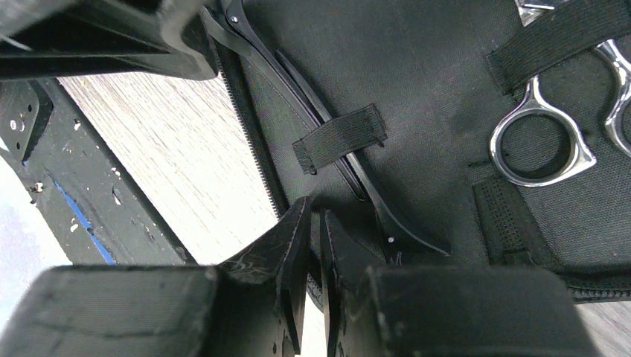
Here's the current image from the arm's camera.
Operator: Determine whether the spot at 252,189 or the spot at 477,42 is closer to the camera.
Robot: spot at 477,42
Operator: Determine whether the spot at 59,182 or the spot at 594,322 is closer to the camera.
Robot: spot at 594,322
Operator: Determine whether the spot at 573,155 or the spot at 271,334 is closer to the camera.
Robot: spot at 271,334
